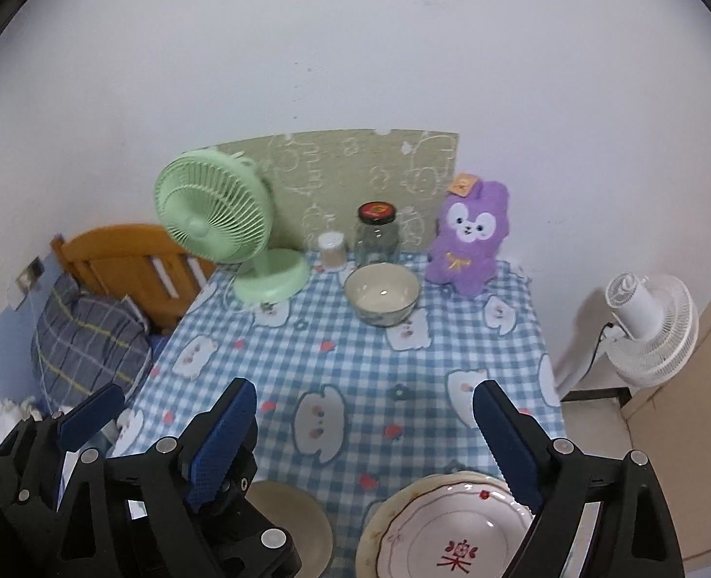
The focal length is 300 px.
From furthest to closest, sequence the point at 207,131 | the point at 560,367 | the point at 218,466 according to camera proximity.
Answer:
the point at 560,367
the point at 207,131
the point at 218,466

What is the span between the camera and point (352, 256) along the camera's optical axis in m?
0.671

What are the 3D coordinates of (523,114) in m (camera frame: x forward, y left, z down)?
(0.418, -0.301, -0.322)

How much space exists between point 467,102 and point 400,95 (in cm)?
12.0

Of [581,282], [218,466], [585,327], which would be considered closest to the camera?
[218,466]

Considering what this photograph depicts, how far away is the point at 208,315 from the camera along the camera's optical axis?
1.855 ft

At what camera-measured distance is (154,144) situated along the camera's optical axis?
54.5 centimetres

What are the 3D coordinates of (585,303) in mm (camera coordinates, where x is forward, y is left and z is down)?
(668, -647, 34)

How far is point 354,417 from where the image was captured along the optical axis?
396mm

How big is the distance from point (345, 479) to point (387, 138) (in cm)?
55.5

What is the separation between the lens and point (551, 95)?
0.374 meters

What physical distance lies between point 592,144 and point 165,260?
1.104m

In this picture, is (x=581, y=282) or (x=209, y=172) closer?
(x=209, y=172)

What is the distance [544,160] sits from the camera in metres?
0.466

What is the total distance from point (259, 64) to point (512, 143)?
496 mm

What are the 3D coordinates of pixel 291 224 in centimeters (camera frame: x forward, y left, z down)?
(66.5, 14.6, -14.7)

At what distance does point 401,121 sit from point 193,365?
1.890ft

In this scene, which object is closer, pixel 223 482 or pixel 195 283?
pixel 223 482

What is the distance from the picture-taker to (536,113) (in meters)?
0.408

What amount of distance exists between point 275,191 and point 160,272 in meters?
0.526

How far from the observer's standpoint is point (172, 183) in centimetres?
37.2

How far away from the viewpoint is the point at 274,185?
1.979ft

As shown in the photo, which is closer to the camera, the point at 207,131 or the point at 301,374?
the point at 301,374
